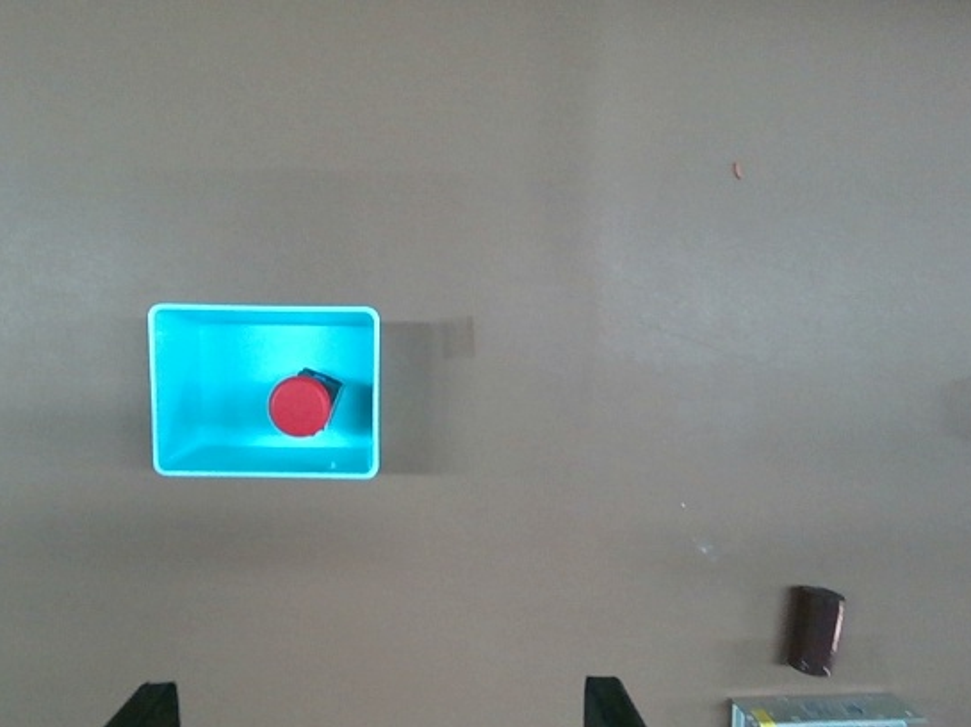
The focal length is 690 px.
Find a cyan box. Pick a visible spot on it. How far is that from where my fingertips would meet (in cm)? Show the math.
Where the fingertips would meet: pixel (386, 696), depth ≈ 16.4 cm
Cyan box: pixel (220, 357), depth ≈ 49.7 cm
Forward = object depth - fingertip depth = 49.7 - 16.4 = 33.3 cm
Right of the fingertips ≈ -14.1 cm
Down from the fingertips ≈ -11.9 cm
Straight-line distance = sqrt(forward^2 + right^2 + down^2) = sqrt(33.3^2 + (-14.1)^2 + (-11.9)^2) = 38.1 cm
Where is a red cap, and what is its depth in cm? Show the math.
Position in the image: (300, 400)
Opposite edges: (269, 406), (330, 406)
Span in pixels = 330 - 269 = 61 px
Physical span ≈ 3.7 cm
Depth = focal length * physical span / span in pixels = 690 * 3.7 / 61 = 41.9 cm
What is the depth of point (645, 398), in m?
0.504
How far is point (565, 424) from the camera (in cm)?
50.6
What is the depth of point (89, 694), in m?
0.529
